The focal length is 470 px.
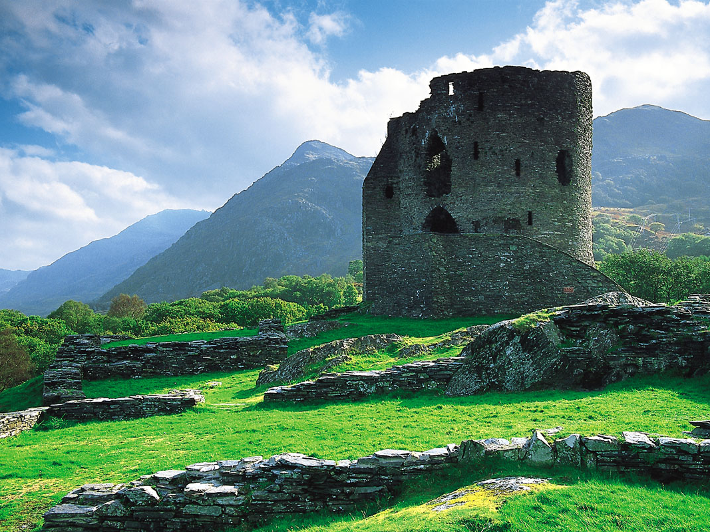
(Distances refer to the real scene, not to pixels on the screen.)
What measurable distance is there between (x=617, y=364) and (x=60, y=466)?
15032 millimetres

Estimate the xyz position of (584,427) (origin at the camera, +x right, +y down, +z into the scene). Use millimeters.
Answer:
(4613, 3251, 9266)

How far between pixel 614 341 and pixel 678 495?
805 cm

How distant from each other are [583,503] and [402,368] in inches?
366

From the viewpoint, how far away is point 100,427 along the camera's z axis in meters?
15.6

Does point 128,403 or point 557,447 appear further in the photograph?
point 128,403

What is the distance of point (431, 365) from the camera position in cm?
1536

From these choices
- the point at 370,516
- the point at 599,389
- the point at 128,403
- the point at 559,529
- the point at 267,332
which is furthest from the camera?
the point at 267,332

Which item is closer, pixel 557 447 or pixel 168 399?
pixel 557 447

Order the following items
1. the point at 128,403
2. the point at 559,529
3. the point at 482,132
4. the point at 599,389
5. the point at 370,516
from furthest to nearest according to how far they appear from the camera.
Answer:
1. the point at 482,132
2. the point at 128,403
3. the point at 599,389
4. the point at 370,516
5. the point at 559,529

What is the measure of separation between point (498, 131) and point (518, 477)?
27.5 m

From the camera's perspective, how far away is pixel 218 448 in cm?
1117

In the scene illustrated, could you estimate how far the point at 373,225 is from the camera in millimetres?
37407

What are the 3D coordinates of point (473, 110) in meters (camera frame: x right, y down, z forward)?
(8.05, -10.53, 31.55)

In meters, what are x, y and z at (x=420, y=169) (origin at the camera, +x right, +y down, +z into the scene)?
(4.83, -7.09, 34.47)

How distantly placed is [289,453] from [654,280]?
138 feet

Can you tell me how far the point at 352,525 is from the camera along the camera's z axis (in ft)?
23.2

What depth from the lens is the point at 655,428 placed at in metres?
8.90

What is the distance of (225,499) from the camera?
26.4 feet

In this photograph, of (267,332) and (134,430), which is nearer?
(134,430)

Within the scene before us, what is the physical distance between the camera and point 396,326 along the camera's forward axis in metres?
25.2

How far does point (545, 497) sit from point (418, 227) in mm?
28454

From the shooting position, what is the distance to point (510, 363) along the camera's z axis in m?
14.3
